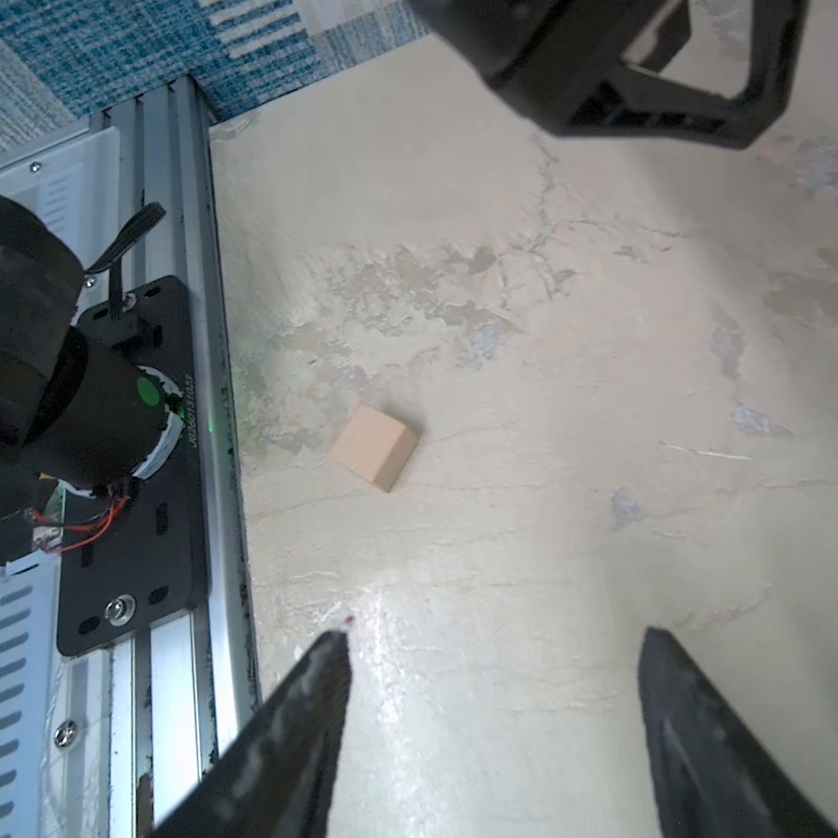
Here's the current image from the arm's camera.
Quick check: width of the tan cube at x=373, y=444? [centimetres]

~3cm

